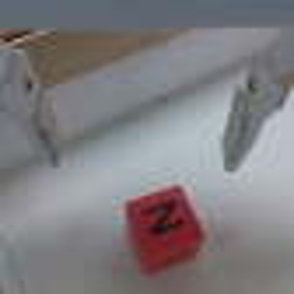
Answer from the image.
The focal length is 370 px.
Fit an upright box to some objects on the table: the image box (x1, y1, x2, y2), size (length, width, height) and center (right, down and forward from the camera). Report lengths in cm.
1. red letter cube: [126, 186, 203, 273], [3.7, 3.5, 3.5], [0.9, 5.2, 22.1] cm

